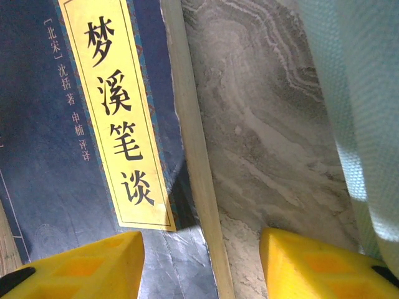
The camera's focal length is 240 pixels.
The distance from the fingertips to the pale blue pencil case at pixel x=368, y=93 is 73mm.
